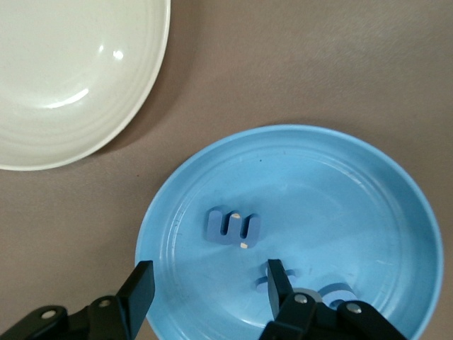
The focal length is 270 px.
> What's the lateral misalignment of the blue letter at x=233, y=227 relative to the jaws?
right: 1.5 cm
> Give the horizontal offset in the image from the fingertips to the blue plate at x=353, y=191.
[A] right: 9.7 cm
[B] left: 9.7 cm
A
> Is it an upward or downward move in the gripper's image to point at the blue plate at x=353, y=191?
[A] down
[B] up
B
